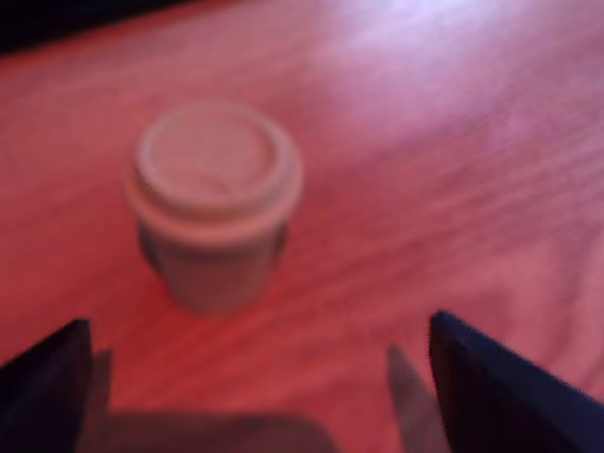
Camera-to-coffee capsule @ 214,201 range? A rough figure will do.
14 cm.
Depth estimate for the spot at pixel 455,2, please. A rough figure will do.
26 cm.
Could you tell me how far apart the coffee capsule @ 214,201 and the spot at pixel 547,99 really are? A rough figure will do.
13 cm.
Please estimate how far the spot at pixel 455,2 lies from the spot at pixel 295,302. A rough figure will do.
13 cm.
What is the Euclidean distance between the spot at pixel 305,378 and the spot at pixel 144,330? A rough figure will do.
4 cm.
